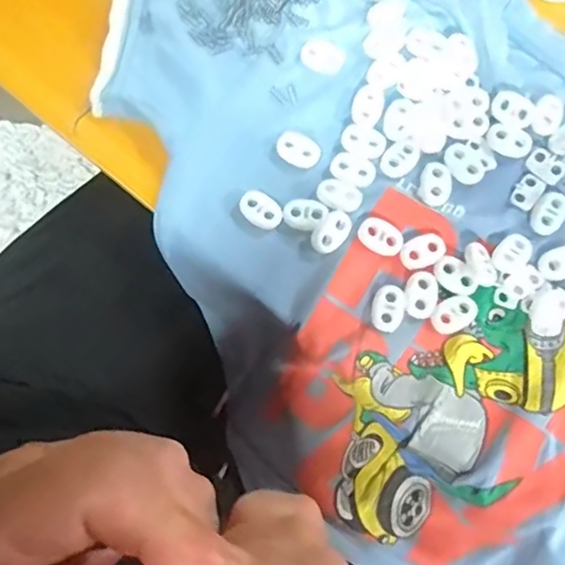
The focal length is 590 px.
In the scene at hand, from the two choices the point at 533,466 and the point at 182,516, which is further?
the point at 533,466

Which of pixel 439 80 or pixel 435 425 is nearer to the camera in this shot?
pixel 435 425

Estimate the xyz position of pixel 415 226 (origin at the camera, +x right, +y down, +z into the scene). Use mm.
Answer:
(65, -28, 285)

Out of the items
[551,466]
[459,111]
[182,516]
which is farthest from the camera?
[459,111]

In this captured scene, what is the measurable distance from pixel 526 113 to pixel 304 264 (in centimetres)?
13.6

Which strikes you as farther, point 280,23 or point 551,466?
point 280,23

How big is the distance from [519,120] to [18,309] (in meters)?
0.290

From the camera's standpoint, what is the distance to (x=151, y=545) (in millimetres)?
138

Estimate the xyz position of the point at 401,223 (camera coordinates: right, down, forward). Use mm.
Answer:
(58, -29, 285)

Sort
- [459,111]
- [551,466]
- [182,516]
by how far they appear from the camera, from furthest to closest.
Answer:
[459,111] → [551,466] → [182,516]

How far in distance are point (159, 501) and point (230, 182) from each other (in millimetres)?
184

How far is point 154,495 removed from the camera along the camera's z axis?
5.63 inches

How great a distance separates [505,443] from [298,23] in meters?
0.233

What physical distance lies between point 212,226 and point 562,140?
7.11 inches

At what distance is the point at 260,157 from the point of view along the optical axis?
296 mm

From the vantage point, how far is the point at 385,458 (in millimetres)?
310

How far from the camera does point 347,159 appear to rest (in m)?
0.293

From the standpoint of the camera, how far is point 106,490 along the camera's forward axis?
14.1cm

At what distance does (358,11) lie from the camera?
308 mm

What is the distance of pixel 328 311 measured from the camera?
278 millimetres

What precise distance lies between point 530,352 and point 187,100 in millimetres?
210

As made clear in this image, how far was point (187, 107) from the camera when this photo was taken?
0.299 metres

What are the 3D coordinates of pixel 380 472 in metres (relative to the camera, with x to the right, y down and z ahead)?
(0.052, 0.100, 0.310)
